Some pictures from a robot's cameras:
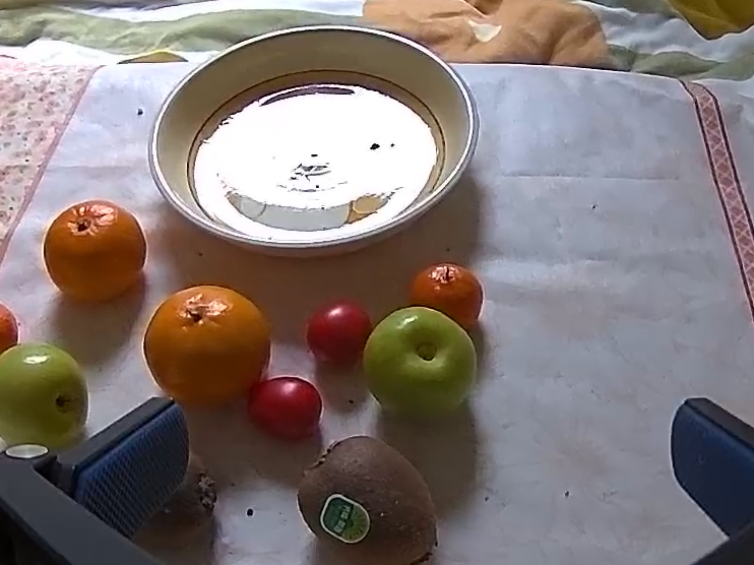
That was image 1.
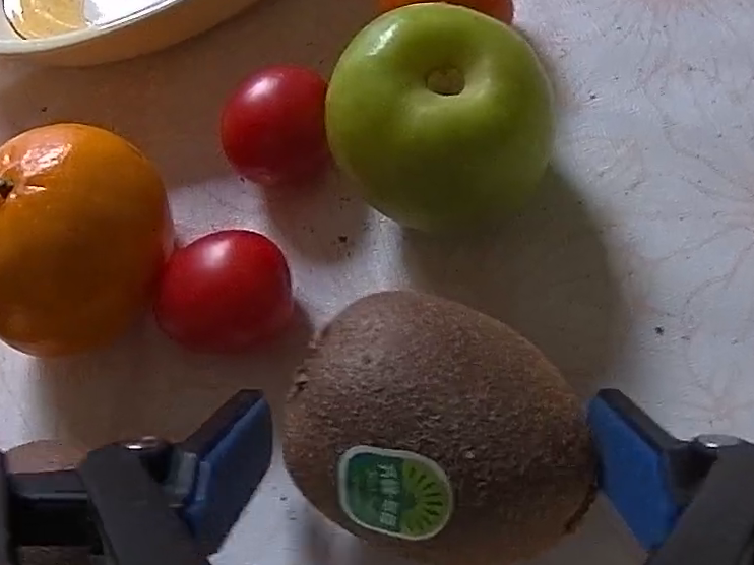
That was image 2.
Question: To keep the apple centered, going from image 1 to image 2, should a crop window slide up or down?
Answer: Up

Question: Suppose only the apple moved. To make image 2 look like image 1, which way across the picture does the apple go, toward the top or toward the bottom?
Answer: Toward the bottom

